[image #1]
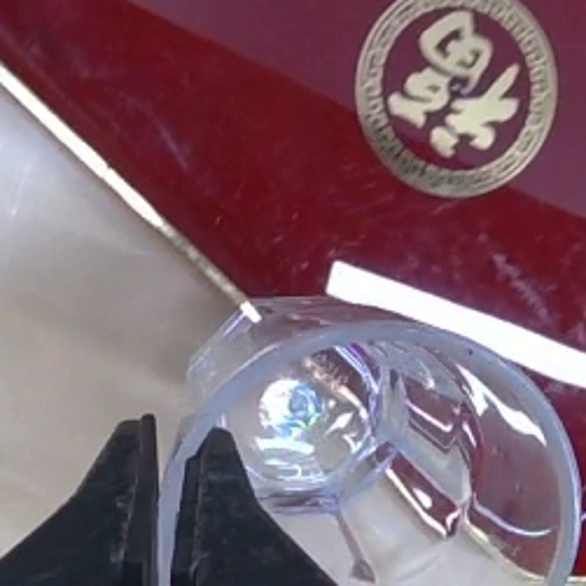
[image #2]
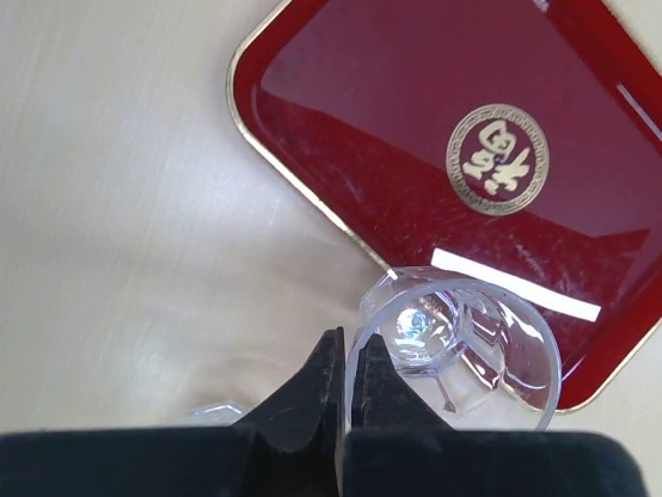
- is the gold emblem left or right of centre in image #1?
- Right.
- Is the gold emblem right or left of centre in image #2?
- Right.
